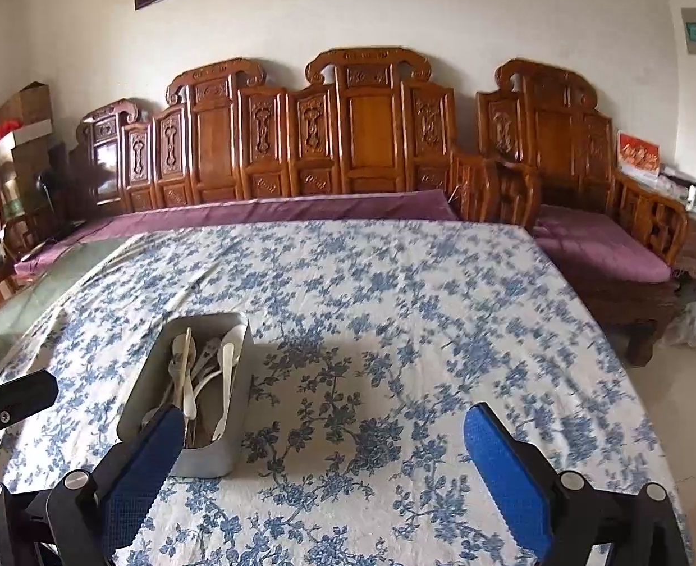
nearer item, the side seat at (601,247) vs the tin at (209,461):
the tin
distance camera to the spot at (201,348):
43 cm
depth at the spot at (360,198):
133 cm
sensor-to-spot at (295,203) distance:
133 cm
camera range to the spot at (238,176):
145 cm
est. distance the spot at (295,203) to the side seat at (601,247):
113 cm
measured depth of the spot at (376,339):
45 cm
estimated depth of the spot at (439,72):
125 cm
